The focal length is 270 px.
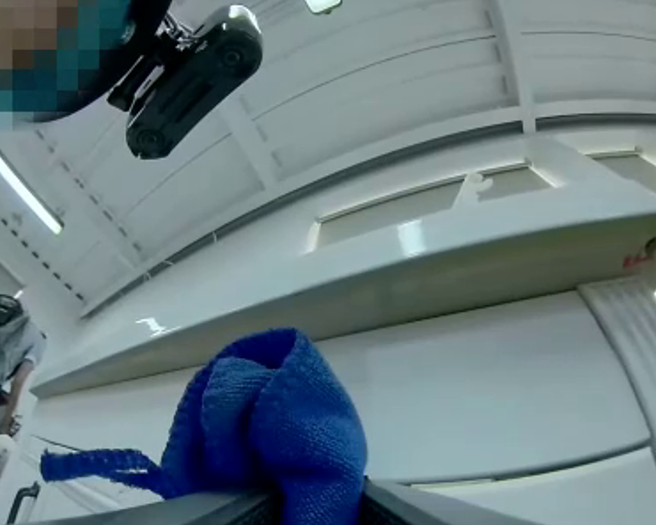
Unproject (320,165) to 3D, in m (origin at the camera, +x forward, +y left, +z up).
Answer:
(2.138, 0.059, 0.749)

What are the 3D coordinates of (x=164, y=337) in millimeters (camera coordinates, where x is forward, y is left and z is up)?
(200, 140, -56)

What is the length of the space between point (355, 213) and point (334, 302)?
1.91 metres

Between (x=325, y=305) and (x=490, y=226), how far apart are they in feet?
0.34

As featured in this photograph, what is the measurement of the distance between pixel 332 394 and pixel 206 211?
2.75m

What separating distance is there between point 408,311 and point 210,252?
248.5cm

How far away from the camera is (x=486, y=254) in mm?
134

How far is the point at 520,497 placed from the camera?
62mm

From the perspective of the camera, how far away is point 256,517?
0.06m

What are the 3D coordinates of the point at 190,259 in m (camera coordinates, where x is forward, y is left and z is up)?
(2.490, 1.318, 0.078)

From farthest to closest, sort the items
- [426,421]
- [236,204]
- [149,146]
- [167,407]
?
[236,204]
[167,407]
[149,146]
[426,421]

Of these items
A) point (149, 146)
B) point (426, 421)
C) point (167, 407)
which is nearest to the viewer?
point (426, 421)

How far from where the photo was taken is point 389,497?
2.47 inches

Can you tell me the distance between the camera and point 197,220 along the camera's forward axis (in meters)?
2.58

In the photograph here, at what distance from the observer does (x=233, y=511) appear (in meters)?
0.05

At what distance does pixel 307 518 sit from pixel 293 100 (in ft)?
7.63

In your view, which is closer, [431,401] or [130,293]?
[431,401]

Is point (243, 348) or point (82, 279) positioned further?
point (82, 279)

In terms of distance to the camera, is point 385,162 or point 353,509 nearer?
point 353,509

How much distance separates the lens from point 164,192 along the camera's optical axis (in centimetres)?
242.1

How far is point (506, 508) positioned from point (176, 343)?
243mm

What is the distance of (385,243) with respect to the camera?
16.3 cm

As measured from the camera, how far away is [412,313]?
0.511 ft
